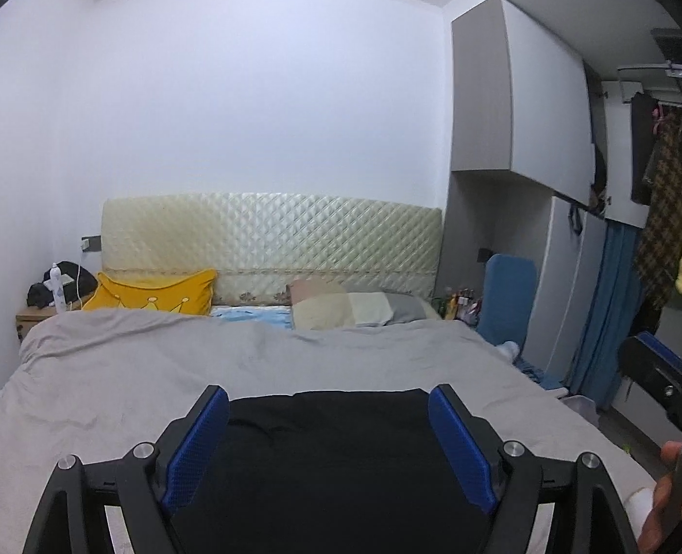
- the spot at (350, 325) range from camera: 115 centimetres
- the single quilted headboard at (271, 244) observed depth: 137 centimetres
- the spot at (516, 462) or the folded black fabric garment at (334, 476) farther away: the folded black fabric garment at (334, 476)
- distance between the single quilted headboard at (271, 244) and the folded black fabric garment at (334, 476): 117 centimetres
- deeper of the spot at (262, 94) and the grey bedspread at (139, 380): the spot at (262, 94)
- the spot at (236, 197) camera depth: 129 centimetres
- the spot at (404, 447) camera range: 38 centimetres
